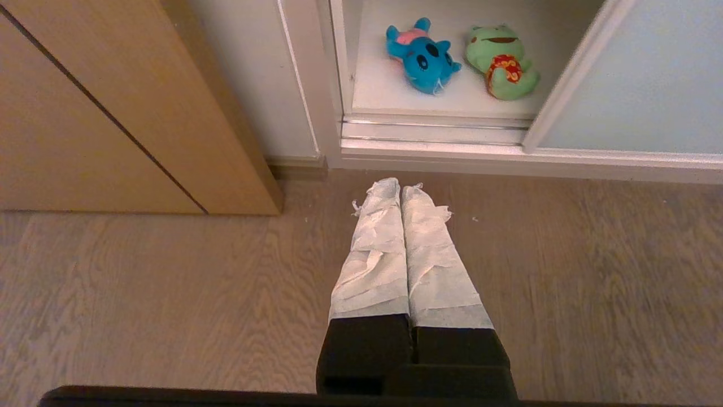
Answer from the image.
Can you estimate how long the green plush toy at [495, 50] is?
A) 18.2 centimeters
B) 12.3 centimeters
A)
